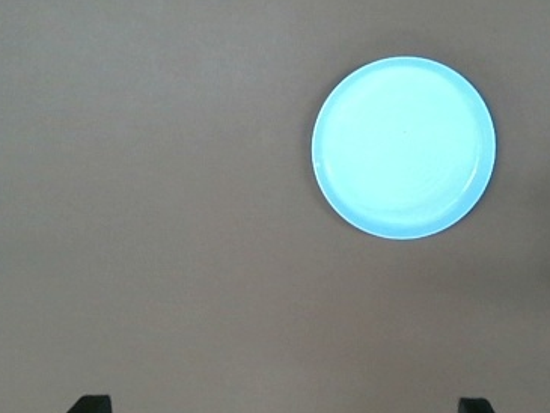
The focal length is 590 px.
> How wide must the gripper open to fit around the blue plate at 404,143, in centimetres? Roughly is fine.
19 centimetres
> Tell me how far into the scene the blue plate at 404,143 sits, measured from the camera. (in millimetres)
607 millimetres
